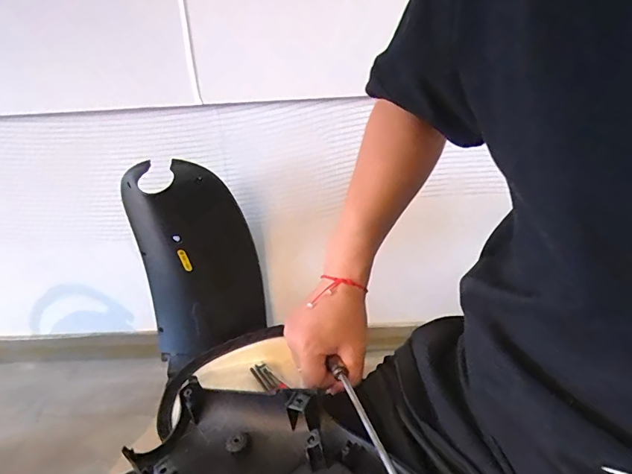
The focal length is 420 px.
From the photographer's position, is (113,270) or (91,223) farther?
(113,270)

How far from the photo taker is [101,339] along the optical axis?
1191 millimetres

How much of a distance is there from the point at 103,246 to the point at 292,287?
1.675ft

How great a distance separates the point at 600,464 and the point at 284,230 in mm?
896

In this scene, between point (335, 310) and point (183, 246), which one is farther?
point (183, 246)

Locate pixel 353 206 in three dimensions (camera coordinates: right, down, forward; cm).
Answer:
(3.9, -3.2, 43.3)

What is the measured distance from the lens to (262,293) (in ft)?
3.775

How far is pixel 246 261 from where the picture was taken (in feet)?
3.624

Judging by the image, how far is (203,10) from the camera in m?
0.988

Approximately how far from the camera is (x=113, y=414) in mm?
1025

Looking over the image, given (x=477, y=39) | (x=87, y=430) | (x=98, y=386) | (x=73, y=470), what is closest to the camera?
(x=477, y=39)

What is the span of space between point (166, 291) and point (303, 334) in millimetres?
714

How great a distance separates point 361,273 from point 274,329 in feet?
2.345

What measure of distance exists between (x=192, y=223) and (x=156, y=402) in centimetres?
49.4

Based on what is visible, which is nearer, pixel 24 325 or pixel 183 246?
pixel 183 246

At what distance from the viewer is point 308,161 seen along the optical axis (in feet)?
3.407

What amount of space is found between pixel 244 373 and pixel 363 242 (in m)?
0.716

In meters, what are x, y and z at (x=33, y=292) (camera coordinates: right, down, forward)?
(-0.734, 0.144, 1.093)

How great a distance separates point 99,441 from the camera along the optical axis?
3.012 feet

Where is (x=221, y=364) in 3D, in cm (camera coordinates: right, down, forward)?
(-23.2, 31.4, 103.3)

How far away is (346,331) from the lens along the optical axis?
1.319ft

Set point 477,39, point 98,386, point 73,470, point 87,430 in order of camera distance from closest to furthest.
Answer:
point 477,39 → point 73,470 → point 87,430 → point 98,386

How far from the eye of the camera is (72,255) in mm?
1084
